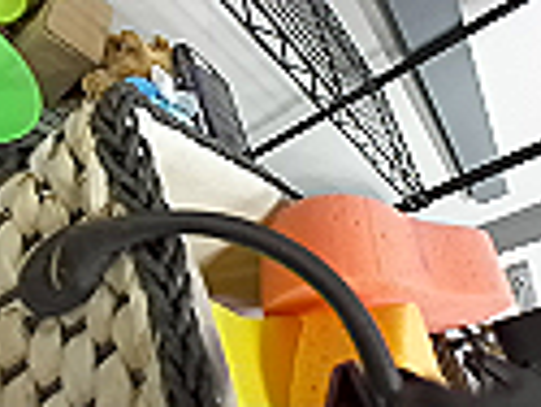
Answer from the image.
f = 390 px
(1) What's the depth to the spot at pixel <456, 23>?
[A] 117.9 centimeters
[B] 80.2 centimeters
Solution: B
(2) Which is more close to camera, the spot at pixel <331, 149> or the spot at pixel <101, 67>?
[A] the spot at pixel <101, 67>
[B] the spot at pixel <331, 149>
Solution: A
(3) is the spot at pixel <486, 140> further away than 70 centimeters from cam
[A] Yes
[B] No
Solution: A
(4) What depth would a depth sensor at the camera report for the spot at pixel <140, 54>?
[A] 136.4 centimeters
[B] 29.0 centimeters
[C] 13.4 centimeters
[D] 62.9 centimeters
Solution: D
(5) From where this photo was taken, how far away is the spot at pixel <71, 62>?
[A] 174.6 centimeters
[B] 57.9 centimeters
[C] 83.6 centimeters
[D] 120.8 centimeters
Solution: B
